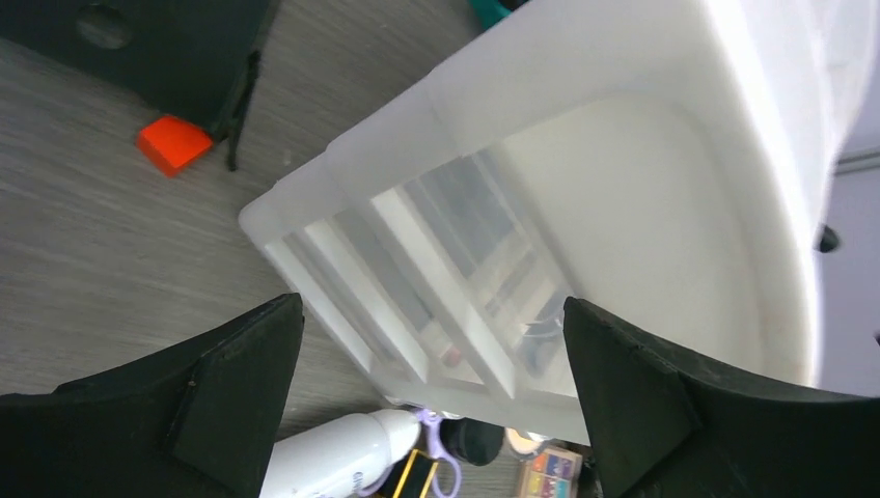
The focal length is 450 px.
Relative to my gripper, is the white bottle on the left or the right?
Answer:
Left
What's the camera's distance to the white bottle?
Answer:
24.9 centimetres
